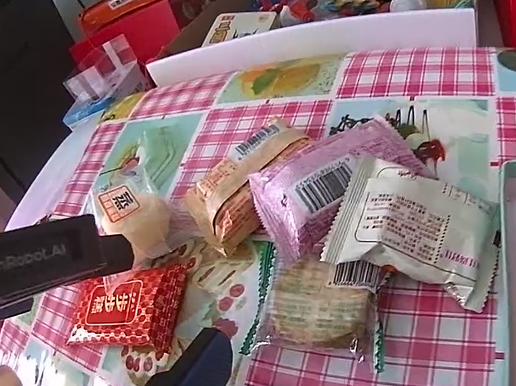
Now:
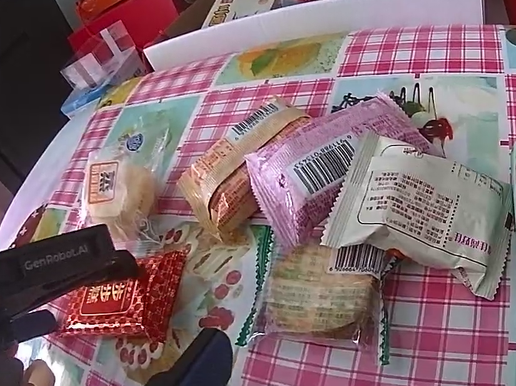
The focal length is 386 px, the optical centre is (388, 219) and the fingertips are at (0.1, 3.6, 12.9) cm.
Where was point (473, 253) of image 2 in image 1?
[462, 269]
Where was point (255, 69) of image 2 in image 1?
[256, 89]
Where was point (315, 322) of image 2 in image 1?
[315, 332]
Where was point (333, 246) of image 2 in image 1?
[331, 262]
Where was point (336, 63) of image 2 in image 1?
[335, 84]
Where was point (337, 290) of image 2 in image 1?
[335, 303]
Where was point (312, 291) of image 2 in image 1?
[312, 304]
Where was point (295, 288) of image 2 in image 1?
[296, 301]
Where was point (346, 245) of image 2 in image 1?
[344, 261]
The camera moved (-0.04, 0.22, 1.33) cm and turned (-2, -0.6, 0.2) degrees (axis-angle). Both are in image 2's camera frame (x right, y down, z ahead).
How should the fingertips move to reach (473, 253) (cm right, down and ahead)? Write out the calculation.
In image 1: (462, 269)
Lens distortion: small
Corrected for the turn = (462, 269) rotated by (2, 0.6, -0.2) degrees = (466, 255)
Parallax in x = 466 - 473 = -7 px, too small to triangulate
Depth by eye ~ 17.4 cm
Right of the camera = (x - centre x) * depth / focal length = (473 - 388) * 17.4 / 386 = 3.8 cm
Down from the camera = (y - centre y) * depth / focal length = (253 - 219) * 17.4 / 386 = 1.5 cm
From the fingertips = (right, down, depth) - fingertips = (3.8, 1.5, 17.4) - (0.1, 3.6, 12.9) = (3.7, -2.1, 4.5) cm
Between the fingers? no
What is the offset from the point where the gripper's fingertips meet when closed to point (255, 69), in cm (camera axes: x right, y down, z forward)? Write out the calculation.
In image 1: (256, 89)
Lens distortion: too large to triangulate
Depth by eye ~ 30.5 cm
Right of the camera ~ -11.6 cm
Down from the camera ~ -13.1 cm
From the fingertips = (right, down, depth) - fingertips = (-11.6, -13.1, 30.5) - (0.1, 3.6, 12.9) = (-11.7, -16.7, 17.6) cm
Between the fingers? no
